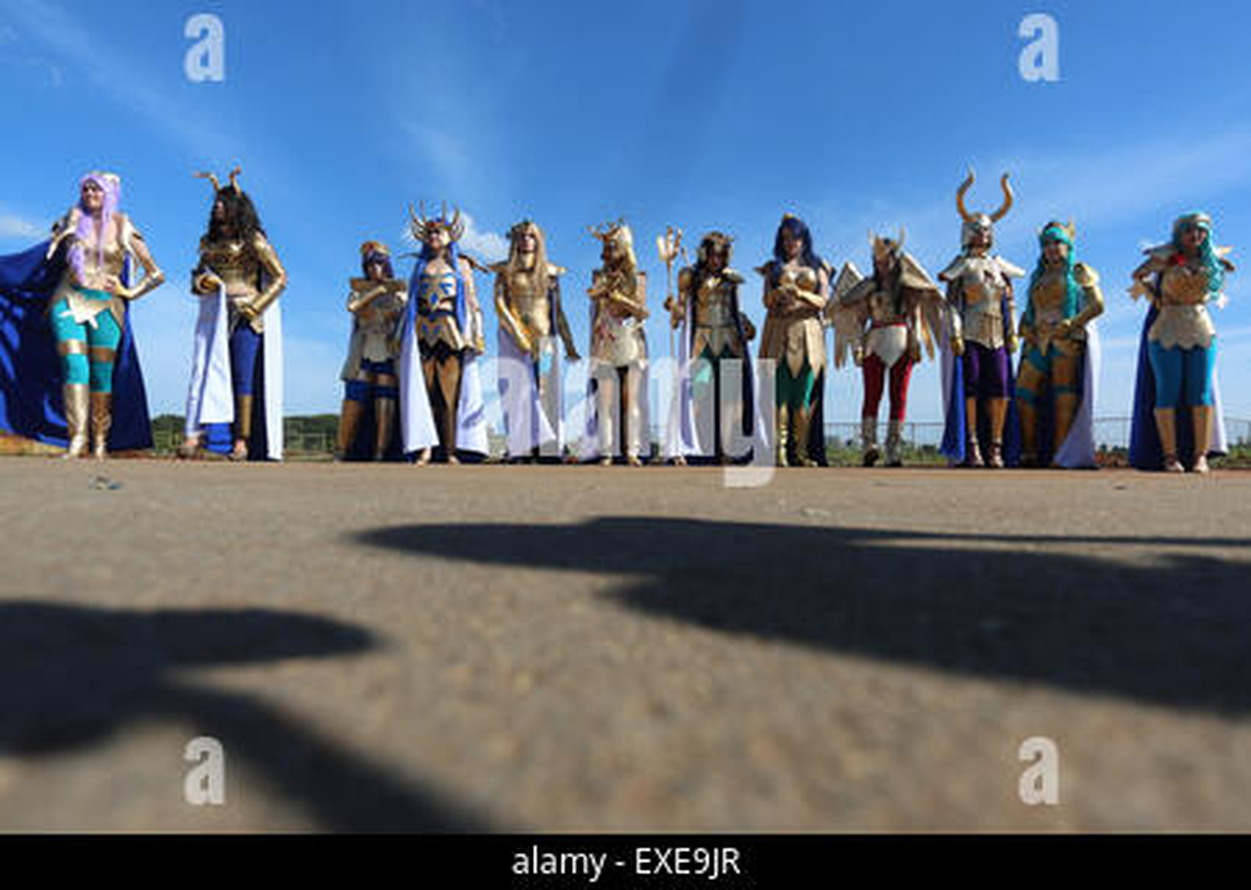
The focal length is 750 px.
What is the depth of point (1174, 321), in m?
4.420
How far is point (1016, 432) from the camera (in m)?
5.384
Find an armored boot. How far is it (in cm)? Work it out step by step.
Pixel: (76, 418)
Edges: (73, 460), (76, 385)
Size in the image = √((76 - 73)² + (460 - 385)²) = 75 px
Actual size ≈ 47.5 cm
Depth = focal length · actual size / size in the image = 750 · 47.5 / 75 = 475.0 cm
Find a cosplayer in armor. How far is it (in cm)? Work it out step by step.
Pixel: (979, 337)
Edges: (971, 173), (977, 465)
Size in the image = √((977 - 971)² + (465 - 173)²) = 292 px
Actual size ≈ 194.7 cm
Depth = focal length · actual size / size in the image = 750 · 194.7 / 292 = 500.1 cm
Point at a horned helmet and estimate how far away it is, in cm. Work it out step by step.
Pixel: (979, 221)
Edges: (963, 246), (1004, 173)
Size in the image = √((1004 - 963)² + (246 - 173)²) = 84 px
Actual size ≈ 55.4 cm
Depth = focal length · actual size / size in the image = 750 · 55.4 / 84 = 494.6 cm
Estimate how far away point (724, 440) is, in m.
5.136
